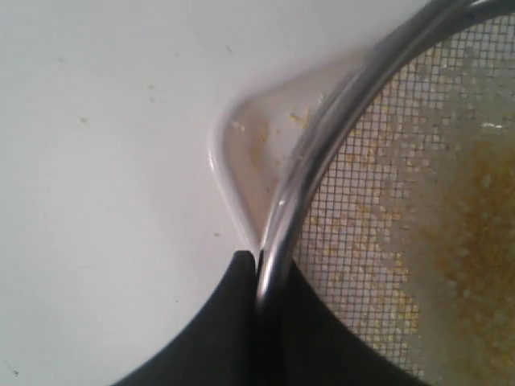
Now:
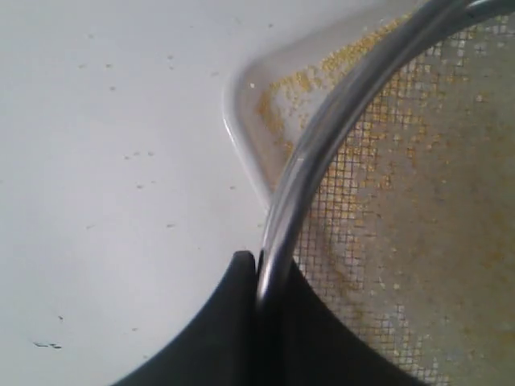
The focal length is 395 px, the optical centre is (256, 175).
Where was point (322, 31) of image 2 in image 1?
[321, 73]
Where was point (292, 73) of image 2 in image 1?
[287, 115]
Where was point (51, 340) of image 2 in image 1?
out of view
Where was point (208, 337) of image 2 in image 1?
on the gripper
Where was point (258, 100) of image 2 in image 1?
[249, 141]
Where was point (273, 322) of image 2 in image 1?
on the gripper
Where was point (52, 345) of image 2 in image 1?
out of view
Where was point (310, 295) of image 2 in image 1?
on the gripper
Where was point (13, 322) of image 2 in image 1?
out of view
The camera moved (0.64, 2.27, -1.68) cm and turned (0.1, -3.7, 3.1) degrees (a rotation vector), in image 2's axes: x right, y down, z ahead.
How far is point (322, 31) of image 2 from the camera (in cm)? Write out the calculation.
Match in image 1: (321, 73)
Lens distortion: small
With the camera's turn undone = (321, 73) rotated by (-0.1, 3.7, -3.1) degrees = (342, 68)
Disparity in y = 68 - 31 = 37 px
Pixels from centre = 68 - 175 = -107 px
Depth = (focal length * move down - pixels from centre * move ahead) / disparity = (395 * 2.27 - (-107) * (-1.68)) / 37 = (896.65 - 179.76) / 37 = 716.89 / 37 = 19.4 cm
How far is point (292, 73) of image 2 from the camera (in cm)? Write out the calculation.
Match in image 1: (287, 115)
Lens distortion: small
With the camera's turn undone = (287, 115) rotated by (-0.1, 3.7, -3.1) degrees = (310, 113)
Disparity in y = 113 - 73 = 40 px
Pixels from centre = 113 - 175 = -62 px
Depth = (focal length * move down - pixels from centre * move ahead) / disparity = (395 * 2.27 - (-62) * (-1.68)) / 40 = (896.65 - 104.16) / 40 = 792.49 / 40 = 19.8 cm
